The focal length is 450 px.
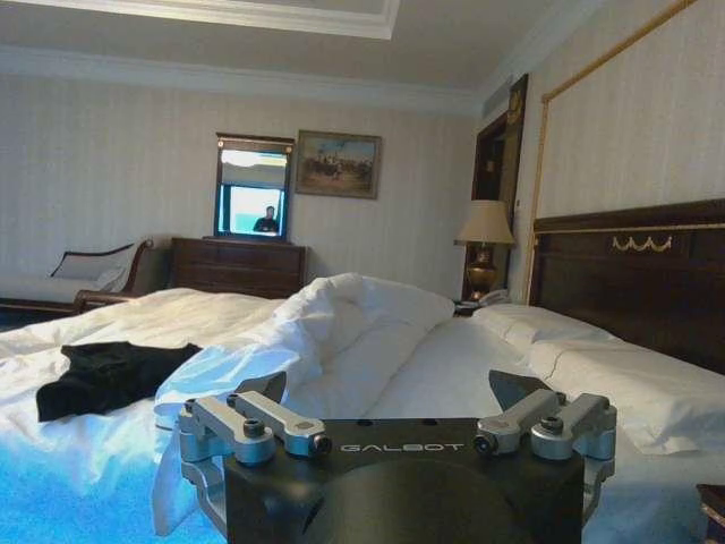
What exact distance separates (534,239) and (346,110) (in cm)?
235.8

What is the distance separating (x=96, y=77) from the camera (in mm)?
4036

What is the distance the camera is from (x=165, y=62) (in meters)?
3.998

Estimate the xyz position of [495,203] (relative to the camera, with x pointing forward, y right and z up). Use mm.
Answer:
(2995, 879, 495)

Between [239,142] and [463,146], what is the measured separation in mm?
2096

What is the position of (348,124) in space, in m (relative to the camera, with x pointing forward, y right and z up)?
(4.177, -0.148, 1.431)

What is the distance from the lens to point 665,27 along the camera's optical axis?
1731mm

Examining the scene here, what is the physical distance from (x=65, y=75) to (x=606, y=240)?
15.126ft

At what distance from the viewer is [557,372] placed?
137.9 centimetres

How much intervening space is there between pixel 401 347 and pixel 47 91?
441.0 centimetres

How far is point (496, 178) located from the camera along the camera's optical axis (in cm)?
404.8

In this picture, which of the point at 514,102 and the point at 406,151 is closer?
the point at 514,102

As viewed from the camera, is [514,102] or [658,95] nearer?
[658,95]

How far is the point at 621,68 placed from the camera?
78.40 inches

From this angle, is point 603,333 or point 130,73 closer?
point 603,333

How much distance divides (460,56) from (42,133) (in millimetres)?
3746

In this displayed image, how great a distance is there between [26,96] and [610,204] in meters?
4.798

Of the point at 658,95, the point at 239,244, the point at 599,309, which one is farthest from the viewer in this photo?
the point at 239,244

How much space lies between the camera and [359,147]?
13.773 ft

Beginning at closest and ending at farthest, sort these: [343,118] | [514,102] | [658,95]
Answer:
[658,95], [514,102], [343,118]

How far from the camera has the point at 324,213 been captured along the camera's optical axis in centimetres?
423.6

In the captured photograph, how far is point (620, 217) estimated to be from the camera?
183.4 centimetres

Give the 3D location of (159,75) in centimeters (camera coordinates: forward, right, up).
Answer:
(405.9, -187.0, 184.3)
